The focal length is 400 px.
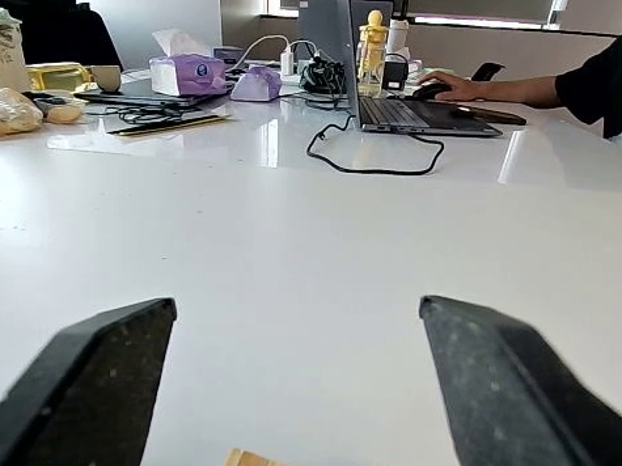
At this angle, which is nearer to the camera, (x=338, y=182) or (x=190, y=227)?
(x=190, y=227)

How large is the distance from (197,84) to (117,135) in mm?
294

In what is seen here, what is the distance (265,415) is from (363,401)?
1.73 inches

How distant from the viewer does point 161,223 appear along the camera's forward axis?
33.0 centimetres

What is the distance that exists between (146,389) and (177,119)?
0.67m

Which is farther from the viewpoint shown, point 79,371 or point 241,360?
point 241,360

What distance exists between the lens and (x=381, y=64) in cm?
105.0

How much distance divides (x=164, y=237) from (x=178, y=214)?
0.05m

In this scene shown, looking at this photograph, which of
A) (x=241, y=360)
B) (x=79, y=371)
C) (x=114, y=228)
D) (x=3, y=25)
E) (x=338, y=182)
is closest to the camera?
(x=79, y=371)

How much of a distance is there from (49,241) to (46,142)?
0.32 m

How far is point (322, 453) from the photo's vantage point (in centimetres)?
14.4

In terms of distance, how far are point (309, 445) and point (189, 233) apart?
0.21 metres

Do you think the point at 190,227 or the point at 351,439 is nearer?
the point at 351,439

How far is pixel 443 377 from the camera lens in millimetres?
87

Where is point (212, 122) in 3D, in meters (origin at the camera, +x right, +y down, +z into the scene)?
(-0.167, -0.185, 0.707)

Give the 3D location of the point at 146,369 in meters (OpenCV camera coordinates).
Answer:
(-0.036, 0.030, 0.083)

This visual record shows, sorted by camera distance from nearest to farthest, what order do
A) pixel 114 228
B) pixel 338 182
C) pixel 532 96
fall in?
pixel 114 228
pixel 338 182
pixel 532 96

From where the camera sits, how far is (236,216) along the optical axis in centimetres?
34.9

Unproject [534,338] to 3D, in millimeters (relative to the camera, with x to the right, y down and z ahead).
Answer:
(38, 18, 66)

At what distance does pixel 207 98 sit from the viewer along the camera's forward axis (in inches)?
34.35

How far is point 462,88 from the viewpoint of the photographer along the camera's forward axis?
103.3 cm

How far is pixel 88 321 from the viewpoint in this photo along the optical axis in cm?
7.5

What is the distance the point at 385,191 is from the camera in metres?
0.42
